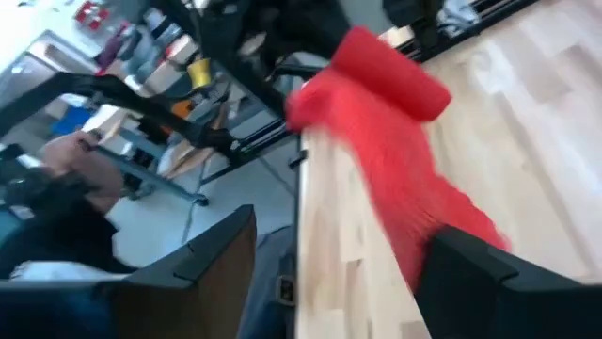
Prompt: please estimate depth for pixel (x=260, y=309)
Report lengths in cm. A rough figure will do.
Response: 66 cm

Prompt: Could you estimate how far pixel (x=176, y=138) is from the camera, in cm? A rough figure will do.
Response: 243 cm

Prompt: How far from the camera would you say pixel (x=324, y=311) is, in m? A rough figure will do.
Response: 0.50 m

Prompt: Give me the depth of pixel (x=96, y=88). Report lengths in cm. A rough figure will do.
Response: 65 cm

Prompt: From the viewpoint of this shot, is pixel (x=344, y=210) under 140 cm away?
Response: yes

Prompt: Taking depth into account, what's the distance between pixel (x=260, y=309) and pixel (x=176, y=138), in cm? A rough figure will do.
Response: 206 cm

